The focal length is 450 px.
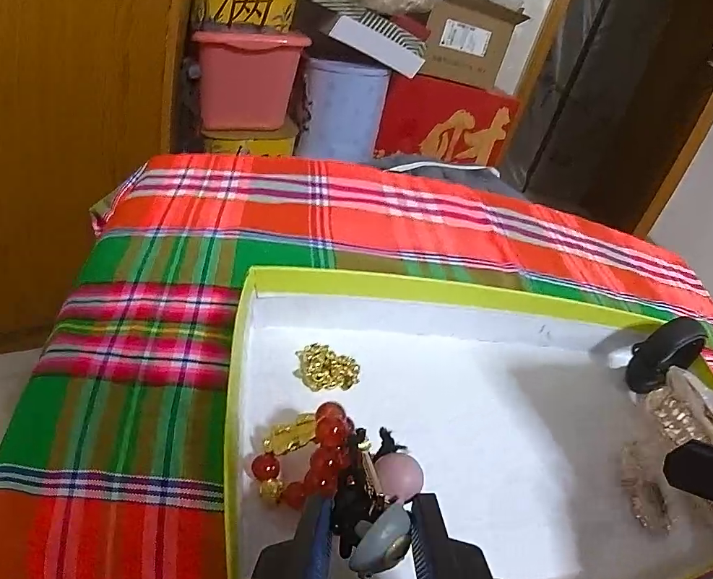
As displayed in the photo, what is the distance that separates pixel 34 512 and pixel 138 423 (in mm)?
55

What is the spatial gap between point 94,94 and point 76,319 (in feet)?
1.567

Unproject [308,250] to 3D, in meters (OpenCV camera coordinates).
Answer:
(-0.028, -0.023, 0.260)

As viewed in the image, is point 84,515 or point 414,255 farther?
point 414,255

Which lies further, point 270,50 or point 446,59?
point 446,59

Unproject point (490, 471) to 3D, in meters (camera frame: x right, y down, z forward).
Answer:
(0.055, 0.073, 0.165)

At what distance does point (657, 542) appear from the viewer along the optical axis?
14.7cm

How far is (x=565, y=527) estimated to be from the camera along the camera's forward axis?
0.149 m

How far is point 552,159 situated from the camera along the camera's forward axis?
180.9 cm

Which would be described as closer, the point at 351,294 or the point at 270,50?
the point at 351,294

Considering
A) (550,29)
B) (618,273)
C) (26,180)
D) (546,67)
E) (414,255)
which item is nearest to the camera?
(414,255)

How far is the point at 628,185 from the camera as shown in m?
1.753

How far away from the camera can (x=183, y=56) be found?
2.216 feet

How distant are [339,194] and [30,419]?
248 millimetres

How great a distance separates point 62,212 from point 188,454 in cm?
62.0

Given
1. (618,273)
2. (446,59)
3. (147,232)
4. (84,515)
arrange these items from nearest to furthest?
(84,515)
(147,232)
(618,273)
(446,59)

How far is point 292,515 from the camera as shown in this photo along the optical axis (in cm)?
13.3

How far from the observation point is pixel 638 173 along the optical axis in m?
1.691

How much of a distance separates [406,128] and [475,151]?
0.238m

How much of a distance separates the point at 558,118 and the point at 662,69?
1.984 feet

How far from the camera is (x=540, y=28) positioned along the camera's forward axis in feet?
3.624

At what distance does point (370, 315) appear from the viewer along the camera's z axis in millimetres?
207

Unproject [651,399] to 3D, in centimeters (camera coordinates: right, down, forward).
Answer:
(17.2, 5.5, 21.2)
